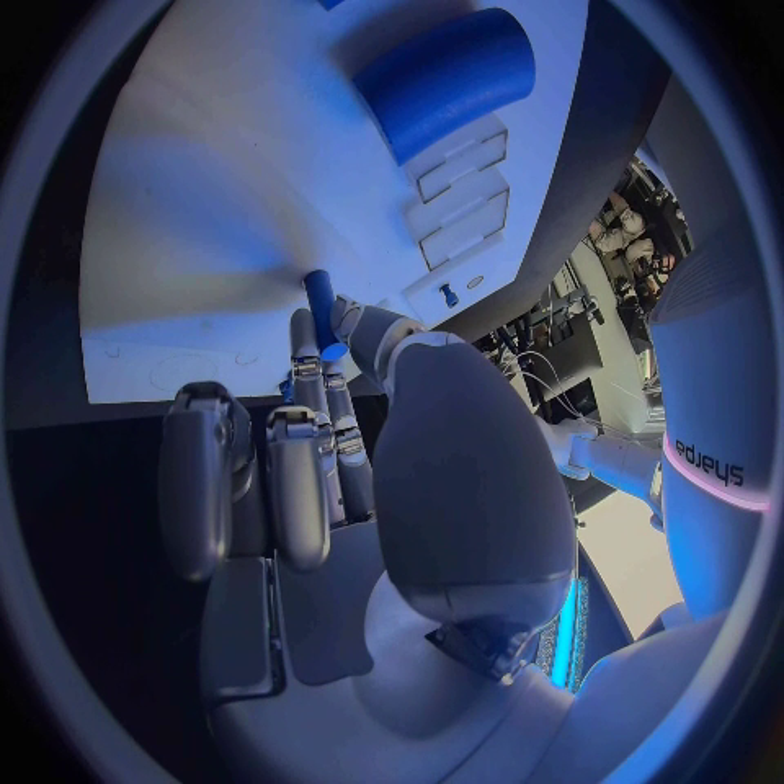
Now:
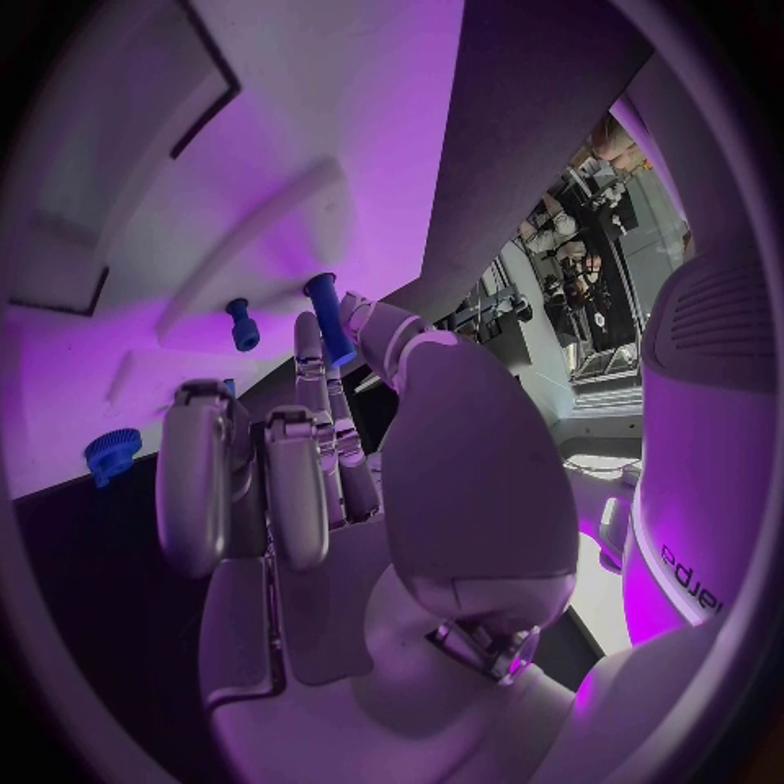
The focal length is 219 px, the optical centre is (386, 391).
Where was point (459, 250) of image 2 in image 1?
[538, 263]
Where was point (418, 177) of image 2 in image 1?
[523, 234]
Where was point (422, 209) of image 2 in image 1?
[522, 246]
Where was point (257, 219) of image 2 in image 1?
[469, 253]
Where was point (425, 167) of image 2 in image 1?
[526, 230]
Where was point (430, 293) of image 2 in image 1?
[513, 295]
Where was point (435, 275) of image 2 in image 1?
[521, 279]
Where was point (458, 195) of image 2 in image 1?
[538, 235]
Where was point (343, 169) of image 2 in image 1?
[499, 236]
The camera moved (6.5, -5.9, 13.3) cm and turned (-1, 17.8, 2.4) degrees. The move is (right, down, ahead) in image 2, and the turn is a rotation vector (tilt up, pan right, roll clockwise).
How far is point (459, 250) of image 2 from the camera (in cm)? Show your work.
Same point in image 1: (538, 263)
Lens distortion: too large to triangulate
Depth ≈ 22.6 cm
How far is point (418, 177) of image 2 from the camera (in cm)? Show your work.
Same point in image 1: (523, 234)
Lens distortion: too large to triangulate
Depth ≈ 9.2 cm
